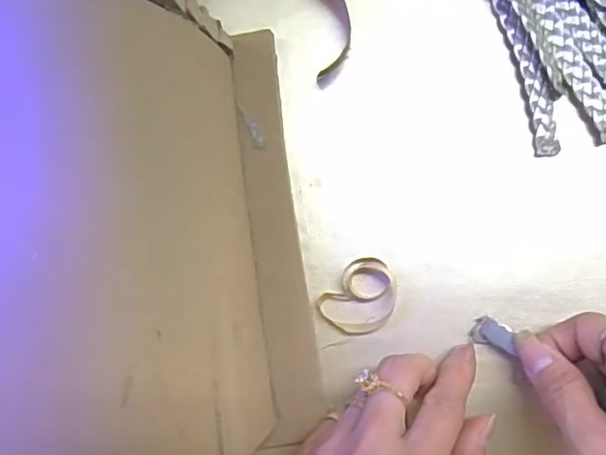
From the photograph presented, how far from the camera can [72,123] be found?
0.211m

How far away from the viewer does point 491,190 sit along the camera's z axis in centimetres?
29.1

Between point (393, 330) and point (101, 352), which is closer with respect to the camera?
point (101, 352)

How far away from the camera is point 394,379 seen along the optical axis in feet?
0.775

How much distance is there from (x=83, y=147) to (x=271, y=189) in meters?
0.100

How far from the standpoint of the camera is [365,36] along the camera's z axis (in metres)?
0.300

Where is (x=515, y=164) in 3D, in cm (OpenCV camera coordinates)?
(10.9, -3.2, 28.9)

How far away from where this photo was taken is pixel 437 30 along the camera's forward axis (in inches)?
11.78

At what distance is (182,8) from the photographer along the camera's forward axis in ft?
0.762

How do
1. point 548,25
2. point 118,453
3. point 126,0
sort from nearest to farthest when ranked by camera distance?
point 118,453
point 126,0
point 548,25

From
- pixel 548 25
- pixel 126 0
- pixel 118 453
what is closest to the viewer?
pixel 118 453

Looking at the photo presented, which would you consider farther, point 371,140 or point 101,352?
point 371,140

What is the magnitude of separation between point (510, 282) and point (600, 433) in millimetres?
85

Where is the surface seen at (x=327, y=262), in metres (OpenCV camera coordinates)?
(0.012, 0.018, 0.288)

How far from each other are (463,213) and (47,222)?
19.6cm

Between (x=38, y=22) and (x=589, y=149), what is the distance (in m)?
0.258

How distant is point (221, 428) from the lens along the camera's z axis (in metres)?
0.220

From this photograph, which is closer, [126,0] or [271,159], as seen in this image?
[126,0]

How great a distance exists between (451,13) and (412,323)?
0.165 metres

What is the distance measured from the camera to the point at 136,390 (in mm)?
192

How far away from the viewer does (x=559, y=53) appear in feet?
0.925

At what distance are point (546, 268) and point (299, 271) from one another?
12.5 centimetres

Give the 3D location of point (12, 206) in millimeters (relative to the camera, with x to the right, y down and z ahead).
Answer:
(-106, -8, 204)
